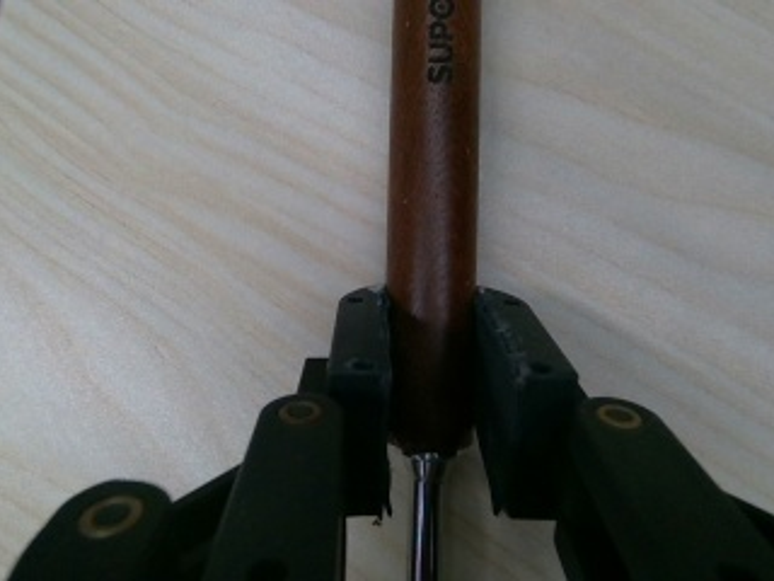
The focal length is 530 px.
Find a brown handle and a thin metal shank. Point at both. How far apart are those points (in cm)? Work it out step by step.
Brown handle: at (434, 216), depth ≈ 8.4 cm
Thin metal shank: at (422, 514), depth ≈ 8.2 cm
Offset across the image ≈ 4.7 cm
Depth offset = 8.4 - 8.2 = 0.2 cm
Distance = √(offset across the image² + depth offset²) = √(4.7² + 0.2²) = 4.7 cm
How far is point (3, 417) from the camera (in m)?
0.116
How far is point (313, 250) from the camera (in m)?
0.114
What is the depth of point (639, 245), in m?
0.109
